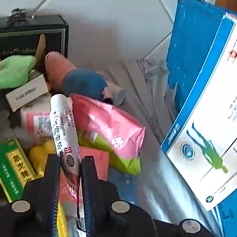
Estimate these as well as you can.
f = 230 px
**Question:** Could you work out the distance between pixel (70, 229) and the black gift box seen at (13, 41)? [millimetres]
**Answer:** 445

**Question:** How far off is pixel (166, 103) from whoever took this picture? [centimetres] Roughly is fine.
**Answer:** 64

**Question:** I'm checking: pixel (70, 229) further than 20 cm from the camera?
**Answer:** Yes.

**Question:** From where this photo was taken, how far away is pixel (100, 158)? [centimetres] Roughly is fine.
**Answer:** 40

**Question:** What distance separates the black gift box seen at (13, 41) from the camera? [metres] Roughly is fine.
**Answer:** 0.50

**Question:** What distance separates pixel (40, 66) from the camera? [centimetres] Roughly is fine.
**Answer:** 56

